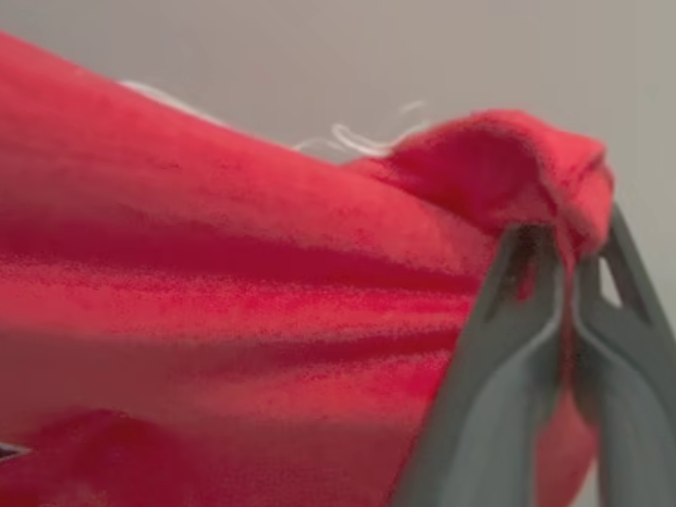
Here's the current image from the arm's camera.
> Need depth of the spot at <669, 171> from the camera. I need it in cm. Roughly is fine. Don't use digits.
Twenty-five centimetres
> In this picture, how far from the camera is the spot at <431, 21> in cm? Roughly is fine. Don't use digits.
Twenty-five centimetres
> Taking depth into account, what's the distance between the spot at <359, 94> and the spot at <265, 115> in cm? Roughly is fine. Don't use digits.
Four centimetres
